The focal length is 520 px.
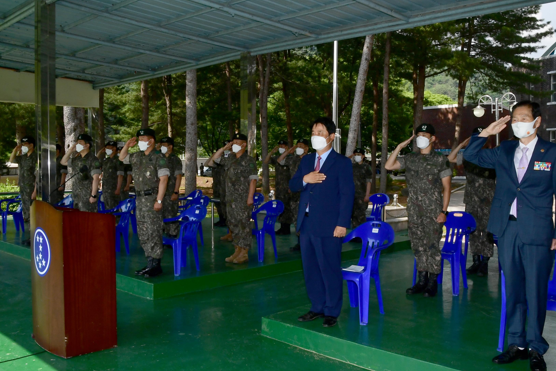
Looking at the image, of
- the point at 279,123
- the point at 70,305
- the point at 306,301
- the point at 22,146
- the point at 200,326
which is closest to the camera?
the point at 70,305

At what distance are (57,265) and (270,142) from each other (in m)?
28.7

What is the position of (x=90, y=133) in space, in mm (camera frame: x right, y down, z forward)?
(-4277, -1188, 11873)

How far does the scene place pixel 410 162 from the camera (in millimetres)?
5206

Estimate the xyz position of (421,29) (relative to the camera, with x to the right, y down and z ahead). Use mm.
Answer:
(5334, -5814, 19159)

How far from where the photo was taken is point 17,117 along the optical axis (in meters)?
19.6

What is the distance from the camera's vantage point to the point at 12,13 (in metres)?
6.42

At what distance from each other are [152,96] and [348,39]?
9325mm

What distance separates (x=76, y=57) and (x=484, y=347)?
7951mm

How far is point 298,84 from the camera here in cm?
2235

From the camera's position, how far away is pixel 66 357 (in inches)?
150

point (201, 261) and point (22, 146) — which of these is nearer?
point (201, 261)

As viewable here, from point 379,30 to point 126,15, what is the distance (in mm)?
3192

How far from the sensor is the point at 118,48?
321 inches

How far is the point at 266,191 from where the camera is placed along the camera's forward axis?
18962mm

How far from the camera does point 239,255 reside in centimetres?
667

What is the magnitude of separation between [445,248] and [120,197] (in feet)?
19.8

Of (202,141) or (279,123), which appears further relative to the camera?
(202,141)

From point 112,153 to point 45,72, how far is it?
366 cm

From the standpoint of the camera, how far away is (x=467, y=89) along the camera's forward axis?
48.5 metres

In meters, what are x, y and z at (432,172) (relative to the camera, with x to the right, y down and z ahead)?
(1.53, -0.13, 5.08)

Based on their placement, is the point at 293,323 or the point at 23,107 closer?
the point at 293,323

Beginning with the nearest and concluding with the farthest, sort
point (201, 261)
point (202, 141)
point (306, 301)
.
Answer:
point (306, 301) < point (201, 261) < point (202, 141)
